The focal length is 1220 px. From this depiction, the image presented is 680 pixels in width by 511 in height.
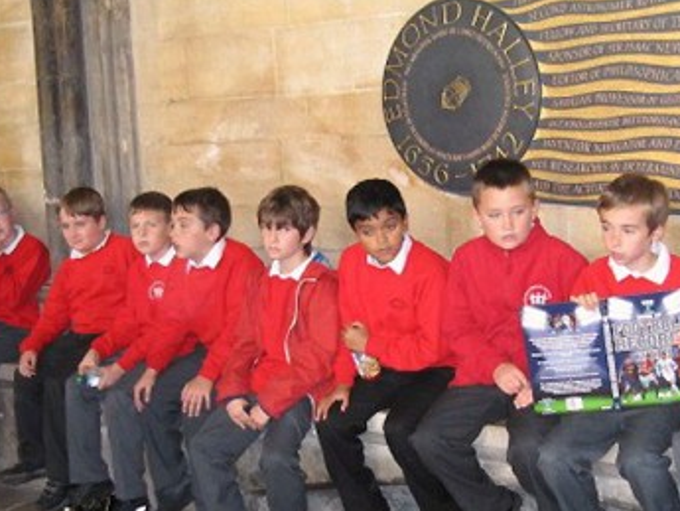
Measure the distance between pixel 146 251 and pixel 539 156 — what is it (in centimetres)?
173

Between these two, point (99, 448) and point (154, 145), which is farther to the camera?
point (154, 145)

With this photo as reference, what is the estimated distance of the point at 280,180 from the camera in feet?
19.2

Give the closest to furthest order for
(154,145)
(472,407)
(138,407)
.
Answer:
(472,407)
(138,407)
(154,145)

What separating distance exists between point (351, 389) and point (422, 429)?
466mm

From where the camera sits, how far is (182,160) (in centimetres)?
627

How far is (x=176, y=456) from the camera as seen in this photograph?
5.04 m

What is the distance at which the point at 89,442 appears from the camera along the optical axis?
17.2ft

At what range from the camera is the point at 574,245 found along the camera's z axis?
16.0 feet

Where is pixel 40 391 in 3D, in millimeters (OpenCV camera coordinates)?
(-1393, 636, 5764)

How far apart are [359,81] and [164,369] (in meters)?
1.55

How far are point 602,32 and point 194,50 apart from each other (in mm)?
2297

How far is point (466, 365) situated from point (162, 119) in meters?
2.64

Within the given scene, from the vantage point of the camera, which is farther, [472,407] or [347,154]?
[347,154]

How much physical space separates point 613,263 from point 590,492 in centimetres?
78

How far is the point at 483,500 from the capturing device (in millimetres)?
4183

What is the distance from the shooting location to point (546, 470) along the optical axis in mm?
3880

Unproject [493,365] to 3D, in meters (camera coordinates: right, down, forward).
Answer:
(0.54, 0.39, 4.28)

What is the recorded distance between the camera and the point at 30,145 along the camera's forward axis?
699cm

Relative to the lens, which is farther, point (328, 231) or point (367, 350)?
point (328, 231)

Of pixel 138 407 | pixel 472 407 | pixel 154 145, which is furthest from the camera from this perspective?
pixel 154 145

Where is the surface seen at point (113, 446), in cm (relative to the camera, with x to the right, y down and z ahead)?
(-92, 78, 501)

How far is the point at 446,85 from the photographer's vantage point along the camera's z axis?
5151mm
